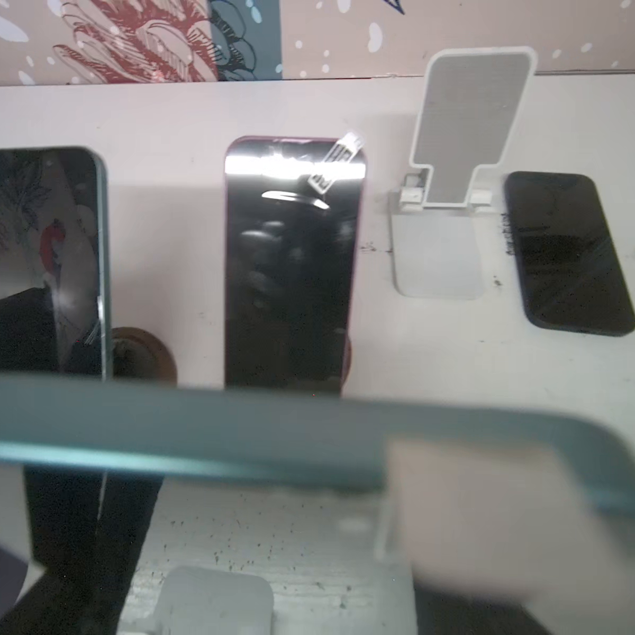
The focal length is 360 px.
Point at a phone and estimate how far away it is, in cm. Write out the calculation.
Position in the image: (576, 298)
Edges: (517, 263), (613, 245)
Apparent span = √((613 − 517)² + (263 − 245)²) = 98 px
Actual span ≈ 7.7 cm
Depth = focal length × actual span / apparent span = 360 × 7.7 / 98 = 28.3 cm
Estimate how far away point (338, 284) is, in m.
0.19
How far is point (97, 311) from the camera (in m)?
0.19
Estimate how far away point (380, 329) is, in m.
0.27
